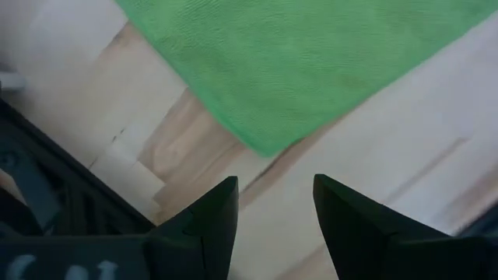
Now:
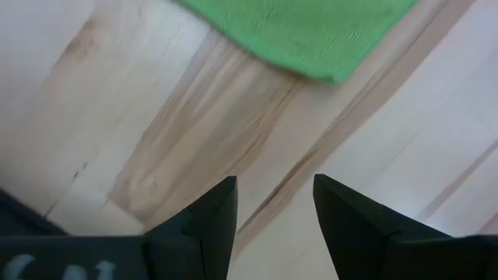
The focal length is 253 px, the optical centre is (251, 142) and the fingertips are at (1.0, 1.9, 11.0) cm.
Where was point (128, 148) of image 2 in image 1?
[156, 121]
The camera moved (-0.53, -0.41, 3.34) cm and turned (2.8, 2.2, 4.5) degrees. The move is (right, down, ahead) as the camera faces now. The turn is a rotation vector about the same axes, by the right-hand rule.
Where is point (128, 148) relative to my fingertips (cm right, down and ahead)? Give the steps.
Same point in image 1: (156, 121)
Lens distortion: small
Without the rotation = (156, 121) rotated by (-2.8, -2.2, -4.5) degrees = (144, 141)
Disparity in x = 144 - 128 = 16 px
Pixels from centre = 144 - 251 = -107 px
Depth = (focal length · move right - pixels from centre · move ahead) / disparity = (253 · (-0.53) - (-107) · 3.34) / 16 = (-134.09 - (-357.38)) / 16 = 223.29 / 16 = 14.0 cm
Right of the camera = (x - centre x) · depth / focal length = (128 - 251) · 14.0 / 253 = -6.8 cm
Down from the camera = (y - centre y) · depth / focal length = (148 - 142) · 14.0 / 253 = 0.3 cm
Offset = (right, down, depth) - fingertips = (-6.8, 0.3, 14.0) - (1.0, 1.9, 11.0) = (-7.8, -1.6, 3.0) cm
Between the fingers? no
